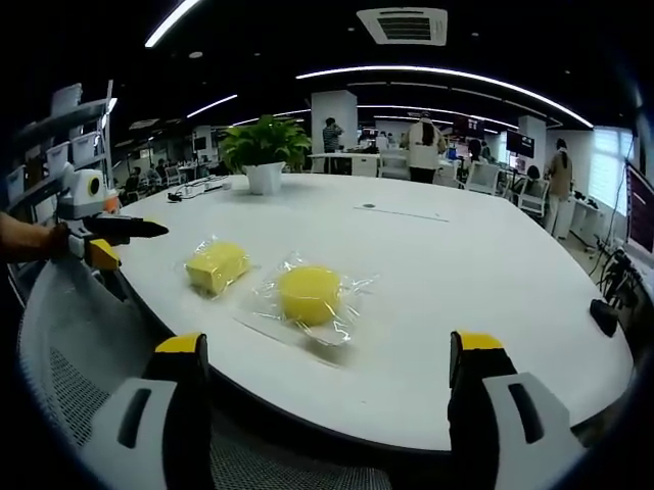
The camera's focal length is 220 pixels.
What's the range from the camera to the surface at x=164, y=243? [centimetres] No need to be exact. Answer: 45
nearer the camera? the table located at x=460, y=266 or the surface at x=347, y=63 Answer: table located at x=460, y=266
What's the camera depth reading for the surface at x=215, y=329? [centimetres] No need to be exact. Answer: 23
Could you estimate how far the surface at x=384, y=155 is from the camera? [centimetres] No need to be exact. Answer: 295
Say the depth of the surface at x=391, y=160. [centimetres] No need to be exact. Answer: 292
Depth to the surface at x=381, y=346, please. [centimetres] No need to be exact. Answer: 21
